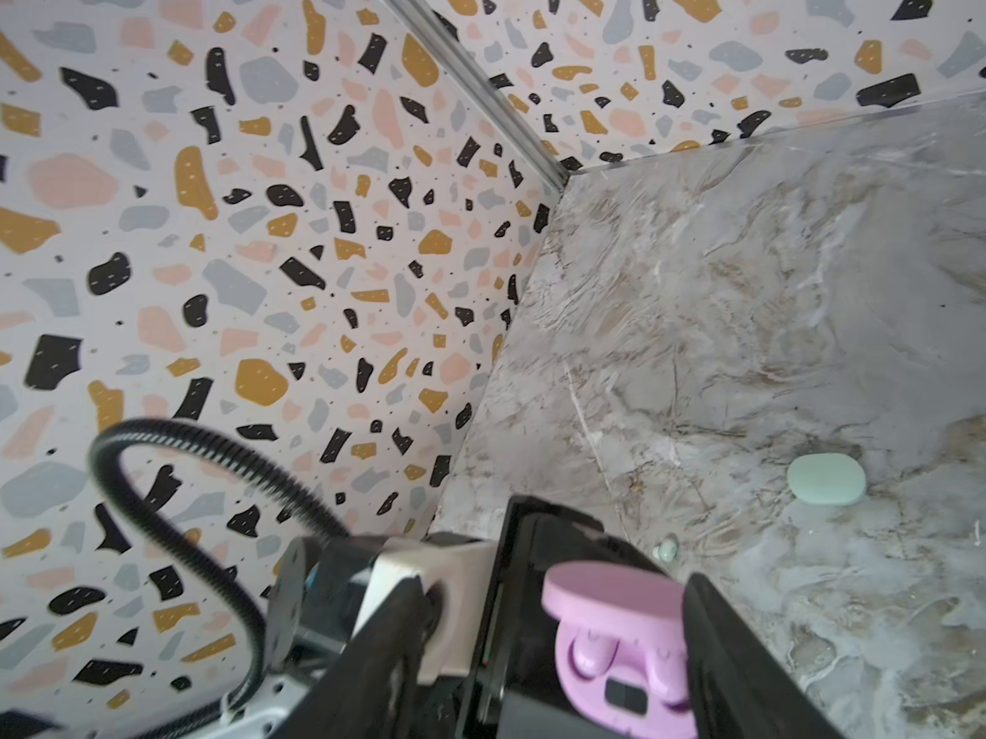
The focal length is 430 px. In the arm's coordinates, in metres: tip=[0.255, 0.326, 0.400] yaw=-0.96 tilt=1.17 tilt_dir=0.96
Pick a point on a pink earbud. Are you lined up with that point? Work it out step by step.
Pink earbud: pixel (592, 653)
Going straight down, the gripper lands at: (655, 610)
Gap right in the picture ≈ -0.039 m
Gap up in the picture ≈ -0.010 m
Picture right, in the arm's axes = (cos(yaw), sin(yaw)) = (cos(-0.96), sin(-0.96)) = (0.574, -0.819)
Picture up, in the arm's axes = (-sin(yaw), cos(yaw)) = (0.819, 0.574)
Move = gap right × picture right + gap up × picture up = -0.039 × (0.574, -0.819) + (-0.010) × (0.819, 0.574) = (-0.031, 0.026) m
Goal = tip + move = (0.255, 0.326) + (-0.031, 0.026) = (0.224, 0.352) m
Length of the move = √((-0.031)² + 0.026²) = 0.040 m
Lined up (within 0.02 m)? 0.040 ≥ 0.02, so no
